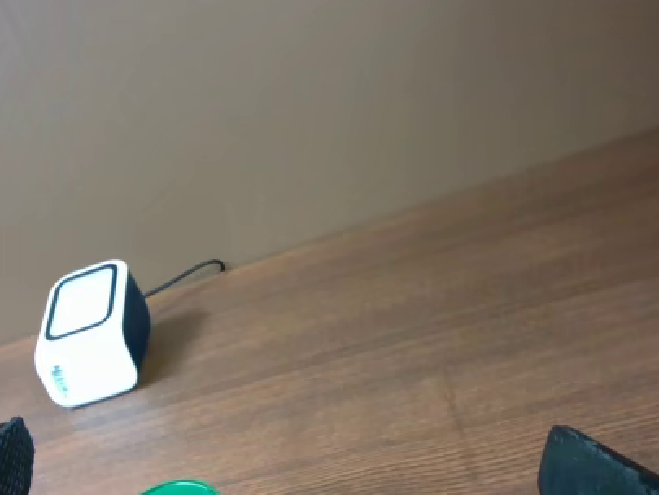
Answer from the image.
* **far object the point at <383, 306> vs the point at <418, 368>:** The point at <383, 306>
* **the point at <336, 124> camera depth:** 586 mm
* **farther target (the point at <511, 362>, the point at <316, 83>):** The point at <316, 83>
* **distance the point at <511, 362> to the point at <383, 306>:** 133 mm
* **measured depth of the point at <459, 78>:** 580 mm
